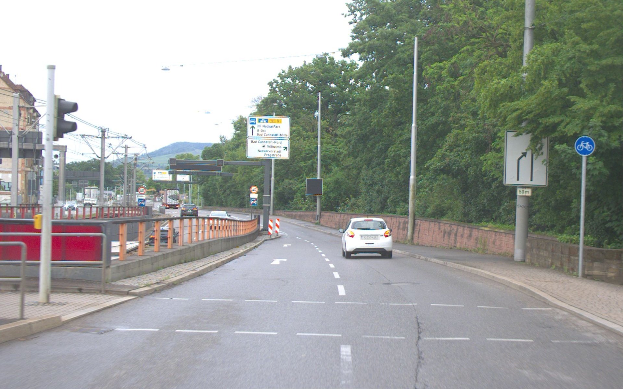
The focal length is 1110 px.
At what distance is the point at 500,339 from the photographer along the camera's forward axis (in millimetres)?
13470

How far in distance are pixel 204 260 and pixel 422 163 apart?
4366cm

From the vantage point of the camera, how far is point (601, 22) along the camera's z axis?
1145 inches

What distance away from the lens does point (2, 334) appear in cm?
1237

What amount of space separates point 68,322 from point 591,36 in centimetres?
2138

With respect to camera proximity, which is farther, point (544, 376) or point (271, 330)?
point (271, 330)

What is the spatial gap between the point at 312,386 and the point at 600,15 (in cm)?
2163

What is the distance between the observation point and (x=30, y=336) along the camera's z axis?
1165 centimetres

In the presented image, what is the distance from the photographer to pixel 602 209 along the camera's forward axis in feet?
101

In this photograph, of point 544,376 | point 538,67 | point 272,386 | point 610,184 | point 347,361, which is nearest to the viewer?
point 272,386

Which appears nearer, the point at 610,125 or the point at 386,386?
the point at 386,386

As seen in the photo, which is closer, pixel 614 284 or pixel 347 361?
pixel 347 361

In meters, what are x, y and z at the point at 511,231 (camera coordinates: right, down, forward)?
(8.15, 1.63, 44.76)

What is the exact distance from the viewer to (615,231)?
2957 cm

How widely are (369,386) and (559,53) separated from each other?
25.9 metres

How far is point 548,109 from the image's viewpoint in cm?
2853

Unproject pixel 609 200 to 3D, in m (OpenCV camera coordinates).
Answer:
(7.50, 0.25, 27.80)

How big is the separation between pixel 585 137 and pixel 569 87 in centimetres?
212

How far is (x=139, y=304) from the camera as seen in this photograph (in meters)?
17.1

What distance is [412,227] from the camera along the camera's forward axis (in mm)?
72328

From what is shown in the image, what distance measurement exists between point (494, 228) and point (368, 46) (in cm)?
3164

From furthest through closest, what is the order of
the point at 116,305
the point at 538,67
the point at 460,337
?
the point at 538,67 > the point at 116,305 > the point at 460,337

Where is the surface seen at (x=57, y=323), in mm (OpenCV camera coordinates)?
(-3029, 1582, 13348)
